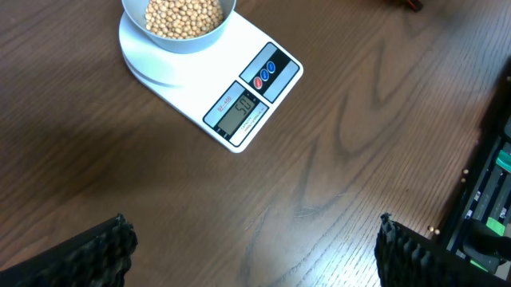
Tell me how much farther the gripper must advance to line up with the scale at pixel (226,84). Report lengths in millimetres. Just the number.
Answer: 254
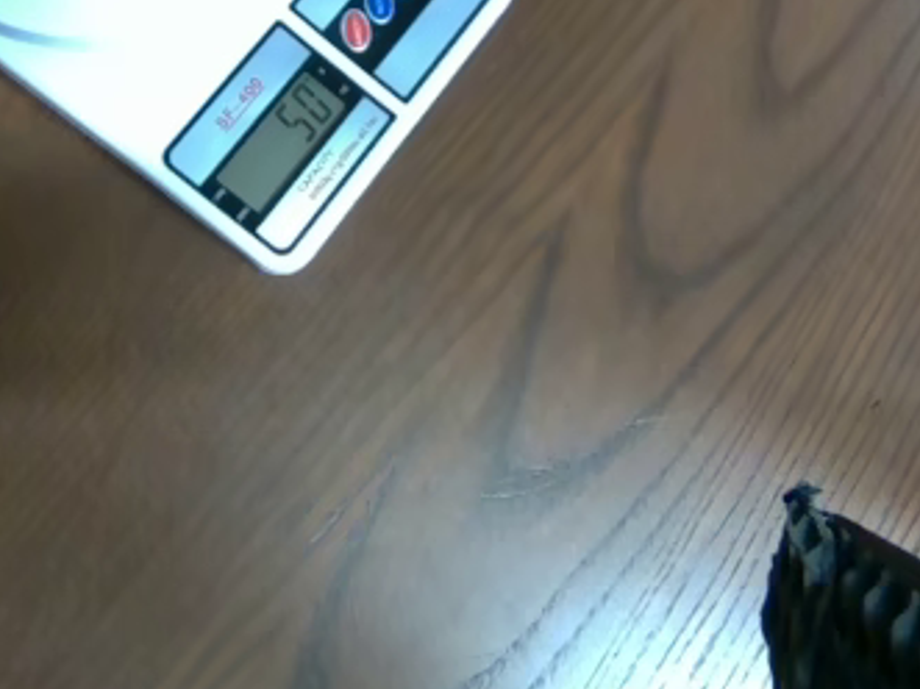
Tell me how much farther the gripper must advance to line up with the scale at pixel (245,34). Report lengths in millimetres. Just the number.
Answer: 254
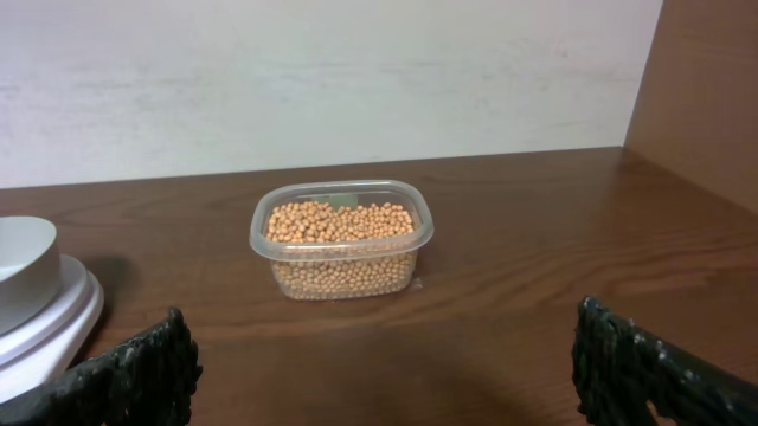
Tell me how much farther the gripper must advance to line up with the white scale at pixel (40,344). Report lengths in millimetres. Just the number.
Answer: 139
